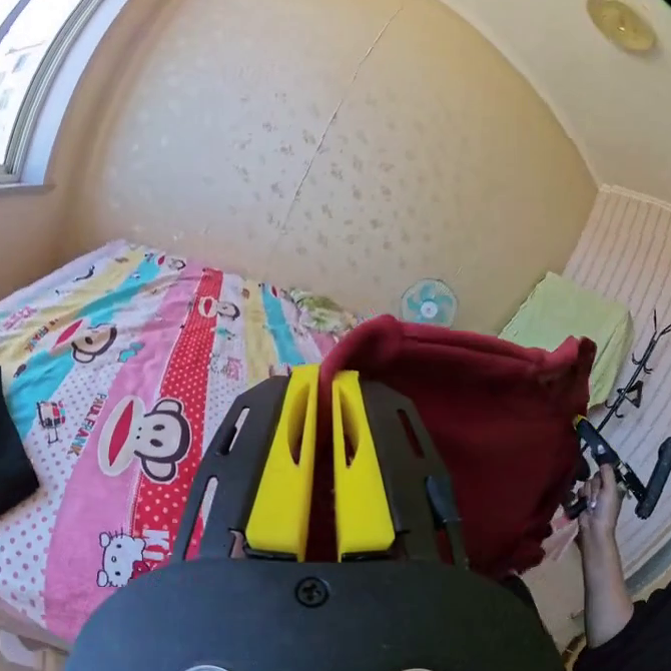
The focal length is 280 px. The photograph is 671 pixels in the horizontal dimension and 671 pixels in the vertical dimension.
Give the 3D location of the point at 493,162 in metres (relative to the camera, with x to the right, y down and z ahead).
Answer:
(1.171, -1.318, 1.727)

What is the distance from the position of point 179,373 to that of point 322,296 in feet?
3.727

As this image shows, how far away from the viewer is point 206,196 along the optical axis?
57.69 inches

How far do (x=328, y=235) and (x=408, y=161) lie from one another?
72.1 cm

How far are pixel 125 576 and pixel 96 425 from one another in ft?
1.045

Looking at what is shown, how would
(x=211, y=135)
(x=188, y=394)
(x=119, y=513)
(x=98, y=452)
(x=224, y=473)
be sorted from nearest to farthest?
(x=224, y=473)
(x=119, y=513)
(x=98, y=452)
(x=188, y=394)
(x=211, y=135)

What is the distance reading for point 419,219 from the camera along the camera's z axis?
6.032 ft

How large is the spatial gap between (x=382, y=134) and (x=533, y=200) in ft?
4.782

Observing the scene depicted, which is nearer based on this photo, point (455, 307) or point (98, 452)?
point (98, 452)

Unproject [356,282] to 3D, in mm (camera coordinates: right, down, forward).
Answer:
(142, -365, 1944)

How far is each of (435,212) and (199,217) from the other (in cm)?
153.5

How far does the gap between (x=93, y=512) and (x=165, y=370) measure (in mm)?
434

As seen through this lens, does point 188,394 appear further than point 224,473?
Yes

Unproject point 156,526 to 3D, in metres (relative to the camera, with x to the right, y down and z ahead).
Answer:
(-0.274, 0.283, 0.311)

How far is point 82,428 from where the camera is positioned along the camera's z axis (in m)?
0.392

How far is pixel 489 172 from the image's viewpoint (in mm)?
1763

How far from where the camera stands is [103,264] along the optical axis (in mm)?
1019

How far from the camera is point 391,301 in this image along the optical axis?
2.075m

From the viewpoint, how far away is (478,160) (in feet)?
5.588

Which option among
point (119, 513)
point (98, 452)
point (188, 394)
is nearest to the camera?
point (119, 513)

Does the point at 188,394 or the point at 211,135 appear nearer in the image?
the point at 188,394

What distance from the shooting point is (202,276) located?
140.3 cm

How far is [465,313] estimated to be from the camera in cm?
230.7
